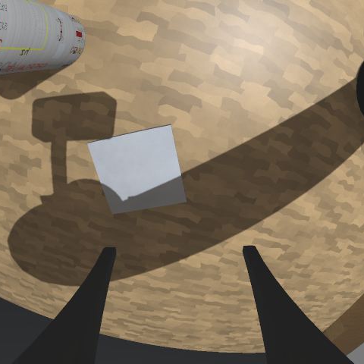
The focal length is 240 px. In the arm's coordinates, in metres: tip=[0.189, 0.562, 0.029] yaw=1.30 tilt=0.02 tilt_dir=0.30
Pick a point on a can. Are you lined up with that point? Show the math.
Can: at (3, 38)
Going straight down, the gripper lands at: (176, 158)
Offset right in the picture ≈ -0.083 m
Offset up in the picture ≈ 0.112 m
Picture right, in the arm's axes = (cos(yaw), sin(yaw)) = (cos(1.30), sin(1.30)) = (0.267, 0.964)
Picture up, in the arm's axes = (-sin(yaw), cos(yaw)) = (-0.964, 0.267)
Move = offset right · picture right + offset up · picture up = -0.083 · (0.267, 0.964) + 0.112 · (-0.964, 0.267) = (-0.130, -0.050) m
Target = tip + move = (0.189, 0.562) + (-0.130, -0.050) = (0.059, 0.512) m
Distance to move = √((-0.130)² + (-0.050)²) = 0.139 m
Lined up (within 0.02 m)? 0.139 ≥ 0.02, so no
